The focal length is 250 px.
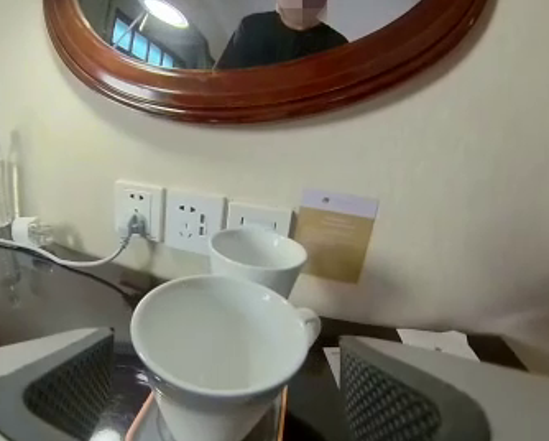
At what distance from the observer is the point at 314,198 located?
324 millimetres

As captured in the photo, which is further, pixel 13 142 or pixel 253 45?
pixel 13 142

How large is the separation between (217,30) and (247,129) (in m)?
0.140

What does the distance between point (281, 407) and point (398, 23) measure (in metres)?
0.410

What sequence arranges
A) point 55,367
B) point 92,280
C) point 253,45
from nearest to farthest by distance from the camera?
point 55,367 < point 253,45 < point 92,280

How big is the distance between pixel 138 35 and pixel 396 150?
397 millimetres

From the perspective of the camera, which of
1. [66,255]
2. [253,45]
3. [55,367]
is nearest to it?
[55,367]

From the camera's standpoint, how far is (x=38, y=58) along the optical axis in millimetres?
296

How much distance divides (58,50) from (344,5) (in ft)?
1.499

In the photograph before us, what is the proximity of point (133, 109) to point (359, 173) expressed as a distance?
1.044 ft

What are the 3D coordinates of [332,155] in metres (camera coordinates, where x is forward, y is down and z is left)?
(0.310, -0.082, -0.075)

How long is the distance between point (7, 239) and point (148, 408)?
0.468 meters

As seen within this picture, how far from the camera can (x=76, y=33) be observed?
264mm

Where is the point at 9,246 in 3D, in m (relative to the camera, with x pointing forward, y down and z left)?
(0.304, 0.055, 0.493)

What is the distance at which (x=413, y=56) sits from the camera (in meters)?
0.250

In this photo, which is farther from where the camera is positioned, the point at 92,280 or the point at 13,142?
the point at 13,142

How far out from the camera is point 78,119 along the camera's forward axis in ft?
1.057

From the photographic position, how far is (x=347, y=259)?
0.340 meters

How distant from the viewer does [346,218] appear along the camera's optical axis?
32.7cm

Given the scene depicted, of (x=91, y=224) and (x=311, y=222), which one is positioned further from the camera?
(x=91, y=224)

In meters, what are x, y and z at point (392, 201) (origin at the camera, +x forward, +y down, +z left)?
(0.317, -0.024, -0.154)

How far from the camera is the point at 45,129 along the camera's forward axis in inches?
12.99

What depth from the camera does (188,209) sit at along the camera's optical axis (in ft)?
1.104
